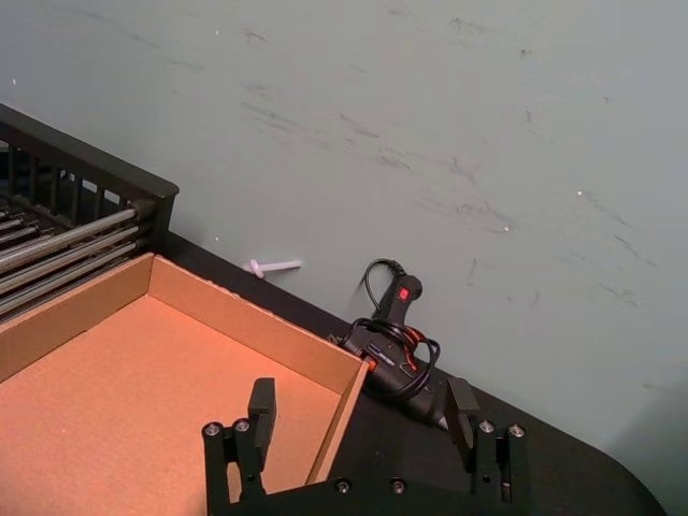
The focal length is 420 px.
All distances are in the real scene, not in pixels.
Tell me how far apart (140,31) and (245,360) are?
339mm

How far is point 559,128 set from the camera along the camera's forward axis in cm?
32.8

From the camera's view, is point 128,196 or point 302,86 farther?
point 302,86

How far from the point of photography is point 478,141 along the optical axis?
1.148 ft

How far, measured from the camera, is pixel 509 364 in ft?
1.334

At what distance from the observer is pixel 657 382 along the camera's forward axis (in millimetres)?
370

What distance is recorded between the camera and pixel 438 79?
34.4 centimetres

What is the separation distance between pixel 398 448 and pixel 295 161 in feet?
0.880

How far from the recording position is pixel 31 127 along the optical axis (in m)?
0.363

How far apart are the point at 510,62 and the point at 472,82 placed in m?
0.030

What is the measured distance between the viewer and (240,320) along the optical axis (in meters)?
0.345

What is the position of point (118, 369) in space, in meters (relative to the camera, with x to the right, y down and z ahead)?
(-0.155, 0.072, 0.287)

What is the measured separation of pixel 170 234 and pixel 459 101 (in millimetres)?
325

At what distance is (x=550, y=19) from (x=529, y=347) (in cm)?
27.3

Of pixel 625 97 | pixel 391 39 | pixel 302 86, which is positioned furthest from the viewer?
pixel 302 86

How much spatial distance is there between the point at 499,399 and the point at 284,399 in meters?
0.219

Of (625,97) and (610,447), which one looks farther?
(610,447)

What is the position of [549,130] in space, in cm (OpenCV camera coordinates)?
(16.0, -10.5, 33.1)

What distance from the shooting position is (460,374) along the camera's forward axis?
425 millimetres

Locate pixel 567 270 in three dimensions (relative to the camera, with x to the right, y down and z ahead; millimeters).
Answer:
(190, 5, 362)

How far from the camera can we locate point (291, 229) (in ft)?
1.416

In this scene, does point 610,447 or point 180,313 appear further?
point 610,447

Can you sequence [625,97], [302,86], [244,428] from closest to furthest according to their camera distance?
[244,428] < [625,97] < [302,86]
